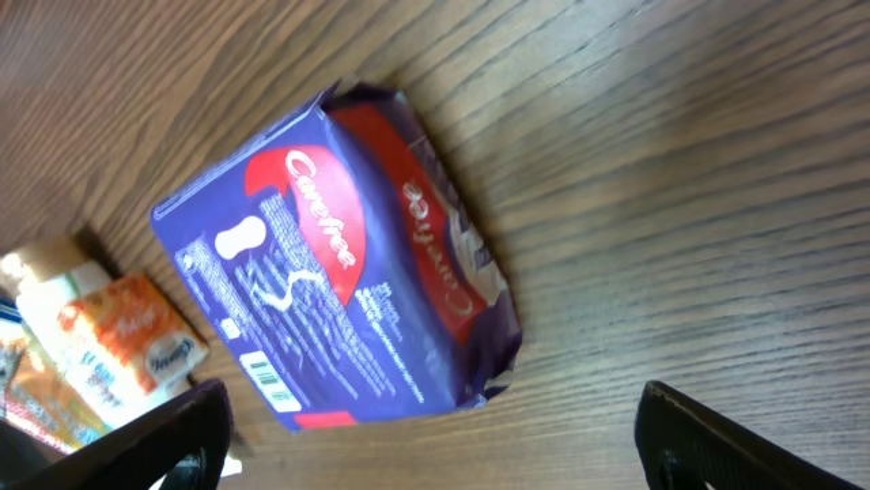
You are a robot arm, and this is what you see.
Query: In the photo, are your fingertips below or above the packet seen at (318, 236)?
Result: below
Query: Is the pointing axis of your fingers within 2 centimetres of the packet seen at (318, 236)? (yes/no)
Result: no
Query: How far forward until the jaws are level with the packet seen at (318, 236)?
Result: 5.0 centimetres
